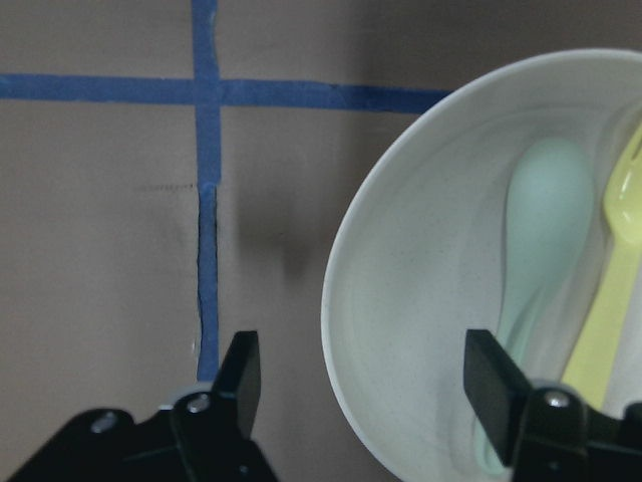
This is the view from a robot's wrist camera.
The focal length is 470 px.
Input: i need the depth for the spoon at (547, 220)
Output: Roughly 18.2 cm from the viewpoint.
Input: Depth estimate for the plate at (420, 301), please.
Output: That's 20.4 cm.
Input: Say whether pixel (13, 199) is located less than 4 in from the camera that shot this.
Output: No.
